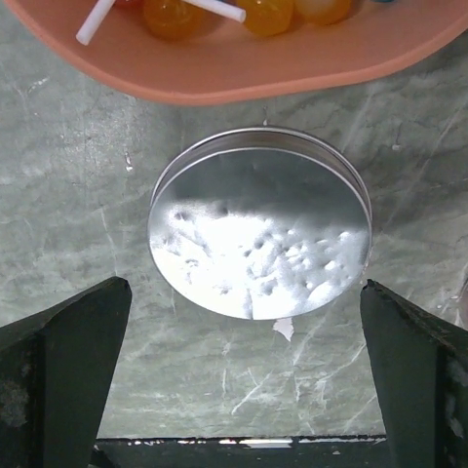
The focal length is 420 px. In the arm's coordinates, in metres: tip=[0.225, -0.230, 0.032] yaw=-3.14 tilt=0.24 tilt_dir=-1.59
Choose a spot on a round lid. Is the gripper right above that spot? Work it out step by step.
Round lid: at (259, 222)
Going straight down, the gripper lands at: (244, 261)
Error right in the picture ≈ 0.006 m
Error up in the picture ≈ 0.019 m
Picture right, in the arm's axes = (cos(yaw), sin(yaw)) = (cos(-3.14), sin(-3.14)) = (-1.000, -0.002)
Picture up, in the arm's axes = (-sin(yaw), cos(yaw)) = (0.002, -1.000)
Move = error right · picture right + error up · picture up = 0.006 · (-1.000, -0.002) + 0.019 · (0.002, -1.000) = (-0.006, -0.019) m
New position = tip + move = (0.225, -0.230) + (-0.006, -0.019) = (0.219, -0.249) m
Distance to move = √((-0.006)² + (-0.019)²) = 0.01992 m
Lined up (within 0.02 m)? 0.01992 < 0.02, so yes
